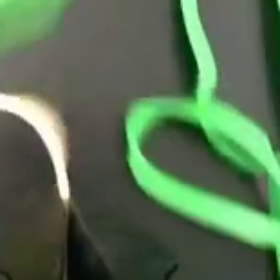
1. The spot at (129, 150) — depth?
It's roughly 14.0 centimeters from the lens.
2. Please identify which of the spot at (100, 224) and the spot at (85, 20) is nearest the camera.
the spot at (100, 224)
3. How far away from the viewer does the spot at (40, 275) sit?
It's about 6.9 centimeters away.
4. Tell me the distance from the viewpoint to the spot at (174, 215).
Roughly 14.3 centimeters from the viewpoint.
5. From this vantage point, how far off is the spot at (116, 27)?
The depth is 14.3 centimeters.
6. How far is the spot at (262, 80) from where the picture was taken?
The depth is 15.0 centimeters.
